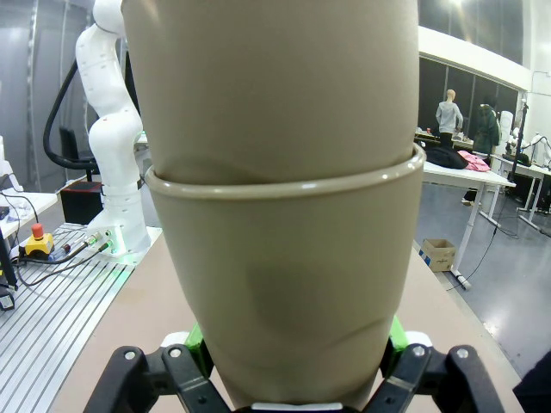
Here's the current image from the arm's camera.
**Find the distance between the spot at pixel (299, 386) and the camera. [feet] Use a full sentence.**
From the viewpoint of this photo, the spot at pixel (299, 386) is 0.3 feet away.

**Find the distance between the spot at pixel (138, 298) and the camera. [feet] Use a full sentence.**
From the viewpoint of this photo, the spot at pixel (138, 298) is 1.5 feet away.

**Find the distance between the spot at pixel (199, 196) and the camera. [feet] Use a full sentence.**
From the viewpoint of this photo, the spot at pixel (199, 196) is 0.2 feet away.

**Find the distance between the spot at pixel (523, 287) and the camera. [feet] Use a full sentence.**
From the viewpoint of this photo, the spot at pixel (523, 287) is 6.6 feet away.

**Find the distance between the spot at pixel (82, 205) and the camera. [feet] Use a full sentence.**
From the viewpoint of this photo, the spot at pixel (82, 205) is 6.7 feet away.

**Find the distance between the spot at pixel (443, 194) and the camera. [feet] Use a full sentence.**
From the viewpoint of this photo, the spot at pixel (443, 194) is 14.8 feet away.

